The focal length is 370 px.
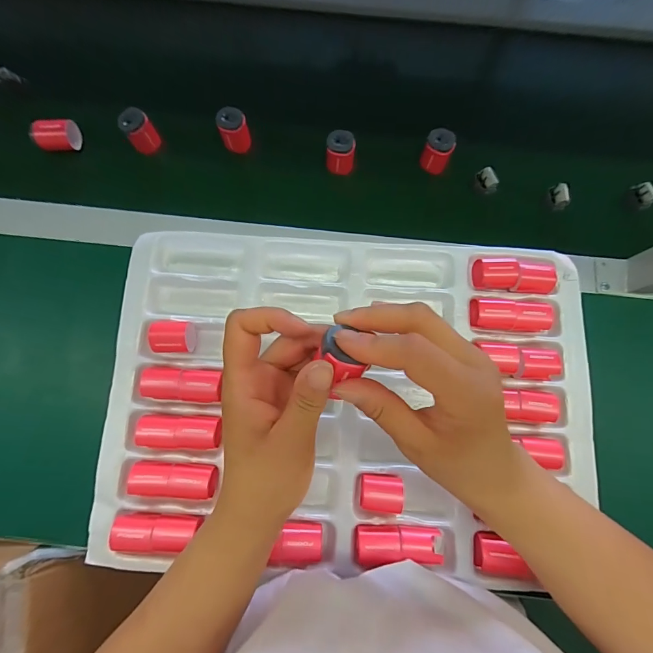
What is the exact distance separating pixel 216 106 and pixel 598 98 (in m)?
1.074

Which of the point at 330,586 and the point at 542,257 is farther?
the point at 542,257

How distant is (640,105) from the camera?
1.609 ft

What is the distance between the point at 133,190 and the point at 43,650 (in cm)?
120.7

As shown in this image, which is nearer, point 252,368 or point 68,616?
point 252,368

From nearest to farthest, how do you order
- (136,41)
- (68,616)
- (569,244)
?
(68,616), (569,244), (136,41)

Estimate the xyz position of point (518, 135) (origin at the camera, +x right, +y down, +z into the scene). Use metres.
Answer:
(0.304, -0.302, 0.587)

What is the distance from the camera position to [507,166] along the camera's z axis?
59.1 cm

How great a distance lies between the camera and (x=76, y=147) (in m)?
0.425

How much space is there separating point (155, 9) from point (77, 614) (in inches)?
52.54

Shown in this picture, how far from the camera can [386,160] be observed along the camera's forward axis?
41.66 inches

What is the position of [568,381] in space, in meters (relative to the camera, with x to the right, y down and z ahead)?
(0.236, 0.054, 0.362)

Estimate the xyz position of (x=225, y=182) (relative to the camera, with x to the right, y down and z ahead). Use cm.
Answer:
(-36.7, -52.3, 134.9)

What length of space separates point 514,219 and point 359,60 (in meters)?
0.813

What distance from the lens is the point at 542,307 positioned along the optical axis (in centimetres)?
36.0

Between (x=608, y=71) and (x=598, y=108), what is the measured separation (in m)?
0.048

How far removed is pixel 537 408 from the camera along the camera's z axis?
343mm

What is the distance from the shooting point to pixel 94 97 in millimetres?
1054

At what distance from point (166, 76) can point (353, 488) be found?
4.203ft

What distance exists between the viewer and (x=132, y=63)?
1049mm

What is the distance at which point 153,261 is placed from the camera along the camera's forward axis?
0.384 meters

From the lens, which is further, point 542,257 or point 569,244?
point 569,244

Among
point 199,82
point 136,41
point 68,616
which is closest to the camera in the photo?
point 68,616
